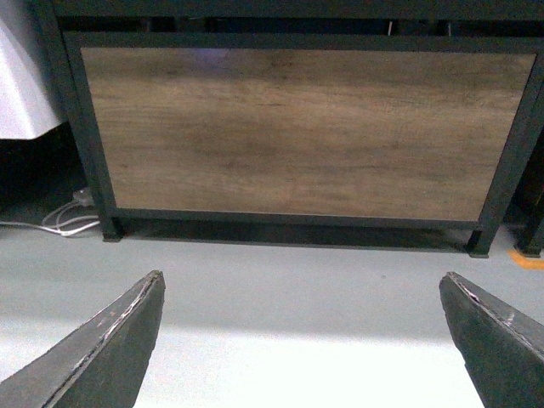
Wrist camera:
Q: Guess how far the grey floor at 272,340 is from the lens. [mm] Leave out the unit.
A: 694
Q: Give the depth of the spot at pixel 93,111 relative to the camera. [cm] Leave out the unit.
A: 75.9
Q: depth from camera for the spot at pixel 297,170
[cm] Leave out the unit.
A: 80.9
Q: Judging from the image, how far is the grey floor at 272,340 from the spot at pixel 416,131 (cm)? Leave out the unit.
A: 54.9
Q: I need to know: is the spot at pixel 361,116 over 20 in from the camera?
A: yes
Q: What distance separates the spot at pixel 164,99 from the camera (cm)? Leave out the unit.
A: 73.5
